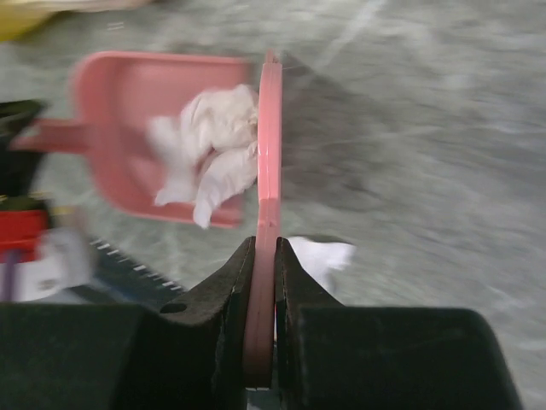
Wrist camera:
Please estimate how far the surface at (507, 176) lies from the surface at (407, 103). Measure in m. Number only.
Answer: 0.082
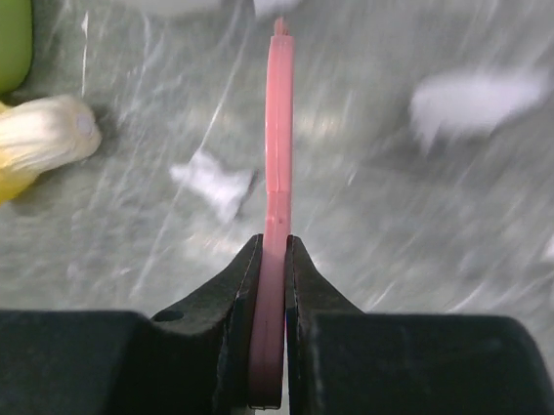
Please estimate how far the surface at (343, 190) lies from the surface at (467, 330). Measure in m. Number only.
Answer: 0.319
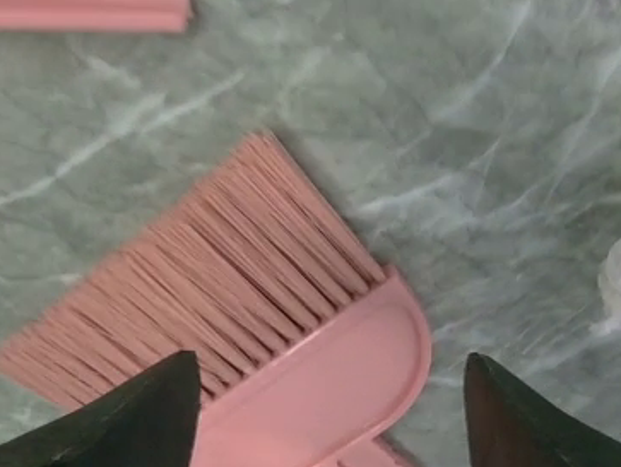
Please estimate how far the surface at (177, 41) lies from the surface at (24, 341). Measure in m. Number only.
Answer: 0.107
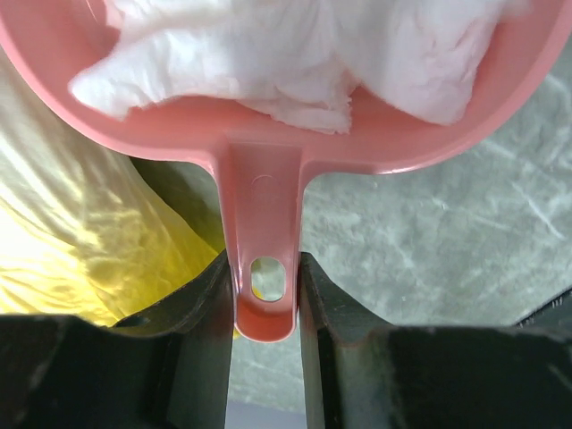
Please estimate how far the surface at (412, 34) lies from the surface at (408, 263). Measure in m. Number only.
Answer: 0.145
